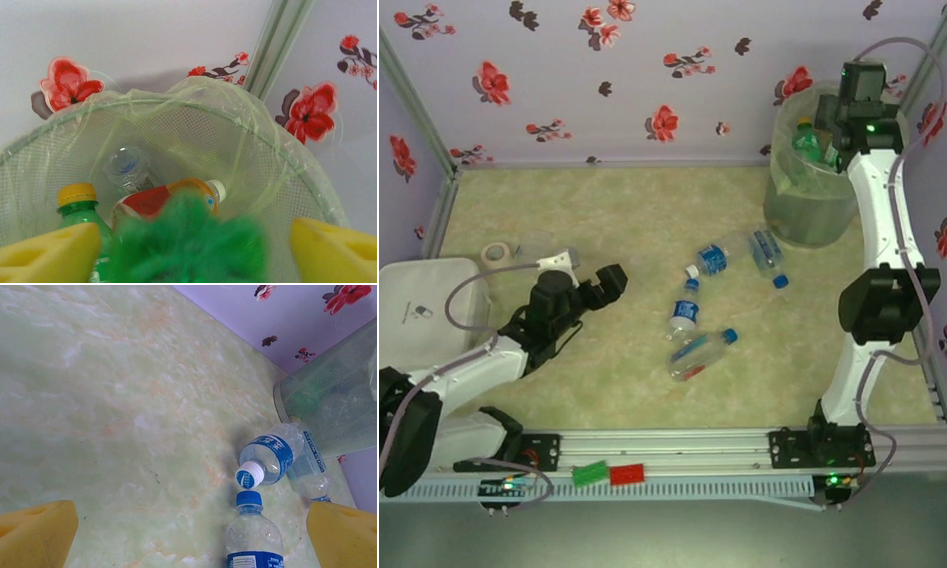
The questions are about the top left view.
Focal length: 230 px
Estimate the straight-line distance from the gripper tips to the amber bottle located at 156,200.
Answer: About 11.7 cm straight-line.
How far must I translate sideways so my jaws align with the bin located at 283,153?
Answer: Roughly 7.8 cm to the right for the bin located at 283,153.
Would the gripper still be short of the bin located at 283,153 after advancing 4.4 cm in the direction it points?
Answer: Yes.
